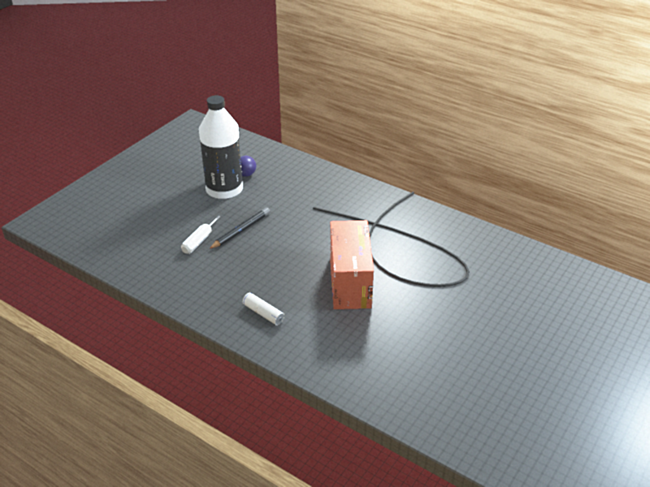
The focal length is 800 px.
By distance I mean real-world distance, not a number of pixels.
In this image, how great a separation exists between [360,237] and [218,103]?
35.2cm

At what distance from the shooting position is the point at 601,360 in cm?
117.3

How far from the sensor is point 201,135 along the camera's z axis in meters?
1.412

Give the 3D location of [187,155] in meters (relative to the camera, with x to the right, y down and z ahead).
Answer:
(-0.275, -0.176, 1.594)

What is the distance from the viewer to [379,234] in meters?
1.399

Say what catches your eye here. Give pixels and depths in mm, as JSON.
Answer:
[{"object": "box", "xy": [351, 265], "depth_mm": 1217}, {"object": "ball", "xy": [248, 165], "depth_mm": 1510}, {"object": "marker", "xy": [240, 227], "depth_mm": 1396}]

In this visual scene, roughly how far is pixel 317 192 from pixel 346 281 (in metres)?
0.321

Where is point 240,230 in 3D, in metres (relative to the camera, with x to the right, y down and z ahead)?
(-0.148, -0.023, 1.395)

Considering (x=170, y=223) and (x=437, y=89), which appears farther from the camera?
(x=437, y=89)

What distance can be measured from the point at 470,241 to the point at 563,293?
185 millimetres

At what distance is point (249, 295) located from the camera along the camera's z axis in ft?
4.104

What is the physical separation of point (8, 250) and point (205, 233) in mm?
1210

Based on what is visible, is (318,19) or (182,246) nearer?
(182,246)

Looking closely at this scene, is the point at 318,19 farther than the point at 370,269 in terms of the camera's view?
Yes

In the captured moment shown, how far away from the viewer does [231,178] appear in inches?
57.45

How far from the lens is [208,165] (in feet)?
4.736

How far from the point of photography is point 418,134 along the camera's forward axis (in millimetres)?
1839

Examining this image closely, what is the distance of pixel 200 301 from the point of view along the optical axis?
127.0 centimetres
